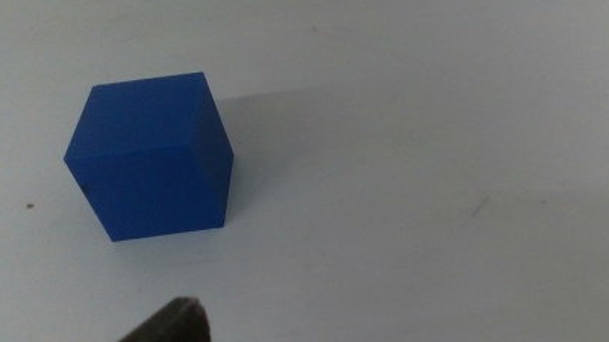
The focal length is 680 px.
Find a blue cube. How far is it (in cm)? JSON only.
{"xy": [152, 158], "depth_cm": 27.7}
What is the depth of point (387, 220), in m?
0.303
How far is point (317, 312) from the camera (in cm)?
27.0
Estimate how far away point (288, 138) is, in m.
0.351
